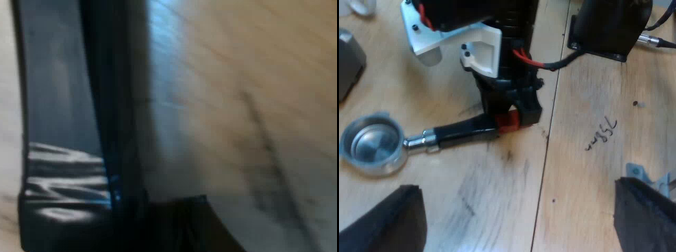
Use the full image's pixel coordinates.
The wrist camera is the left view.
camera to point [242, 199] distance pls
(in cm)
11.2 centimeters
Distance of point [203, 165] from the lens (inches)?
4.3 inches
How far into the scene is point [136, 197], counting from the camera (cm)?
9.6 centimeters
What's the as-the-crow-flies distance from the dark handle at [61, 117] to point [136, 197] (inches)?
1.0 inches
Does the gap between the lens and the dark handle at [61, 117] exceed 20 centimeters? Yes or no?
No
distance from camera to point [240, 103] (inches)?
4.0 inches
